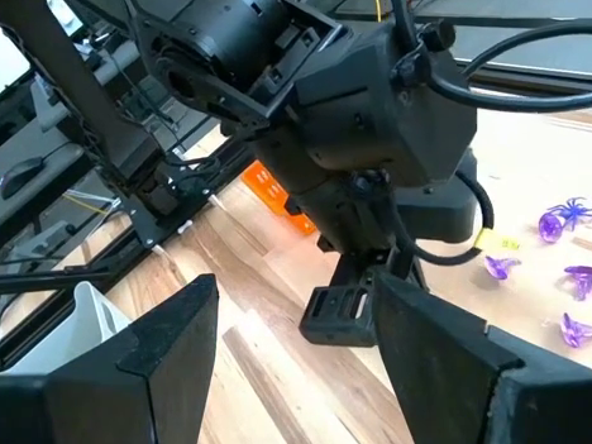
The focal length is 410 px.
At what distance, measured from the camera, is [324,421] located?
32.2cm

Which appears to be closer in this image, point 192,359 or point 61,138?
point 192,359

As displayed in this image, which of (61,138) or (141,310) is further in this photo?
(61,138)

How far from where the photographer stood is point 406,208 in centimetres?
26.5

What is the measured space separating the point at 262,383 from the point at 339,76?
28.2 centimetres

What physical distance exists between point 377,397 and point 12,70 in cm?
303.3

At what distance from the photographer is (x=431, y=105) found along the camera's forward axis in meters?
0.191

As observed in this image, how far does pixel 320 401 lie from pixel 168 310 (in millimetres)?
288

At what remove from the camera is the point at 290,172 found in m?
0.244

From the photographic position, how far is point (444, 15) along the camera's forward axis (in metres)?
2.298

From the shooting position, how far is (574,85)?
1.338 feet

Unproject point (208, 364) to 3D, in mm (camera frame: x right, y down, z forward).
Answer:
(-19, 32, 89)

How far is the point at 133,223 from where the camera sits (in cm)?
60.9

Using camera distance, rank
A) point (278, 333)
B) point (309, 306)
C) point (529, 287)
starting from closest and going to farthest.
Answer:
point (309, 306)
point (529, 287)
point (278, 333)

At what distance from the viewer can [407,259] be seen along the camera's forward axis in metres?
0.278

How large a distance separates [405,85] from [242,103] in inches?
3.06

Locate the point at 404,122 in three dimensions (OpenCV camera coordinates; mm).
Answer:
(46, -43, 180)

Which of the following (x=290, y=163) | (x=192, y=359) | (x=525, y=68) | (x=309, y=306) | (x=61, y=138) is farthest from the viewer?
(x=61, y=138)

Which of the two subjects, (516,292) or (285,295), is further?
(285,295)

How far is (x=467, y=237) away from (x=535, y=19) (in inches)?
83.22

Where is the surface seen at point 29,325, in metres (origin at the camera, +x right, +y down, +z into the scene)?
(-0.396, 0.154, 0.575)

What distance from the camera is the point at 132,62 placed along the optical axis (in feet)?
2.792

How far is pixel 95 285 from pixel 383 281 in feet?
1.827
